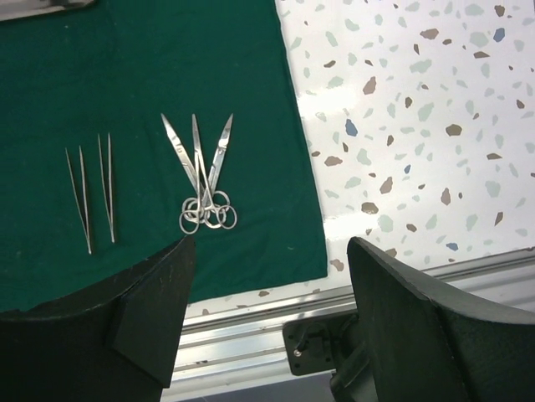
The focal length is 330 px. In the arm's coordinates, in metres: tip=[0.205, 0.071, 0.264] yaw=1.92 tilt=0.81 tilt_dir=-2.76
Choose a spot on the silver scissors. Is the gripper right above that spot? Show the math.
Silver scissors: pixel (199, 208)
Going straight down, the gripper lands at: (280, 207)
Offset right in the image ≈ -0.098 m
Offset up in the image ≈ -0.003 m
Image right, in the arm's axes = (cos(yaw), sin(yaw)) = (cos(1.92), sin(1.92)) = (-0.342, 0.940)
Image up, in the arm's axes = (-sin(yaw), cos(yaw)) = (-0.940, -0.342)
Move = offset right · image right + offset up · image up = -0.098 · (-0.342, 0.940) + (-0.003) · (-0.940, -0.342) = (0.036, -0.091) m
Goal = tip + move = (0.205, 0.071) + (0.036, -0.091) = (0.241, -0.020) m
Length of the move = √(0.036² + (-0.091)²) = 0.098 m
Lined up (within 0.02 m)? 0.098 ≥ 0.02, so no
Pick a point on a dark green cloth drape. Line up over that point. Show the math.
Dark green cloth drape: pixel (109, 66)
Going straight down, the gripper lands at: (280, 207)
Offset right in the image ≈ -0.201 m
Offset up in the image ≈ 0.166 m
Image right, in the arm's axes = (cos(yaw), sin(yaw)) = (cos(1.92), sin(1.92)) = (-0.342, 0.940)
Image up, in the arm's axes = (-sin(yaw), cos(yaw)) = (-0.940, -0.342)
Move = offset right · image right + offset up · image up = -0.201 · (-0.342, 0.940) + 0.166 · (-0.940, -0.342) = (-0.087, -0.246) m
Goal = tip + move = (0.205, 0.071) + (-0.087, -0.246) = (0.118, -0.175) m
Length of the move = √((-0.087)² + (-0.246)²) = 0.261 m
Lined up already (within 0.02 m)? 0.261 ≥ 0.02, so no
